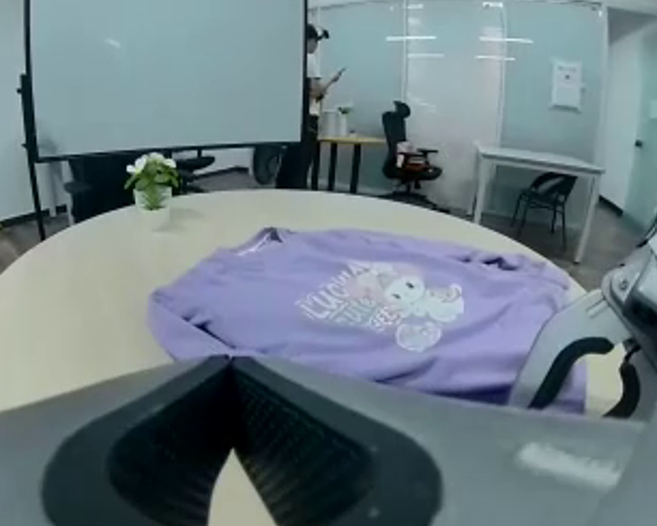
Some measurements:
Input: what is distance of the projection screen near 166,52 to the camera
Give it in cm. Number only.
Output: 93.7
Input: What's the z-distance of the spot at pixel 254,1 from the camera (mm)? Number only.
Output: 1064
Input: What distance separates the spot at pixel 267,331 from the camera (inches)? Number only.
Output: 13.1
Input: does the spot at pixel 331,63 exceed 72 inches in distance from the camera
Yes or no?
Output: yes
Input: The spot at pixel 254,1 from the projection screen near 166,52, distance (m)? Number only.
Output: 0.463
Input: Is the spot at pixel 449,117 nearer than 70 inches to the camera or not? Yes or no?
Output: no
